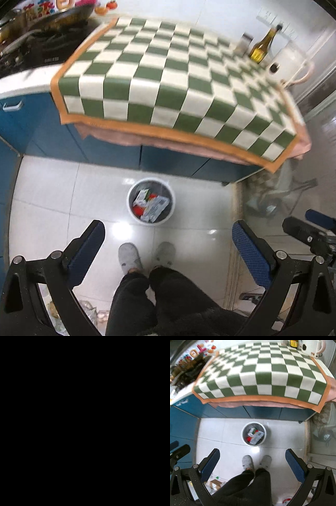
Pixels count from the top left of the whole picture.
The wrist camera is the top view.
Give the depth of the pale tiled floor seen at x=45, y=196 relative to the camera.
Measured from the camera, the pale tiled floor seen at x=45, y=196 is 36 inches away.
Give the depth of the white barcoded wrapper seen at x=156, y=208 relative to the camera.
Measured from the camera, the white barcoded wrapper seen at x=156, y=208 is 33 inches away.
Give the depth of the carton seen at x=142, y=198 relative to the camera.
Measured from the camera, the carton seen at x=142, y=198 is 37 inches away.
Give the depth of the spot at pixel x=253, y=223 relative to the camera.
Measured from the camera, the spot at pixel x=253, y=223 is 41 inches away.
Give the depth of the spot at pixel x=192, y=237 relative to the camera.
Measured from the camera, the spot at pixel x=192, y=237 is 42 inches away.
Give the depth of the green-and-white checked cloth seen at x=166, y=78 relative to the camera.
Measured from the camera, the green-and-white checked cloth seen at x=166, y=78 is 16 inches away.
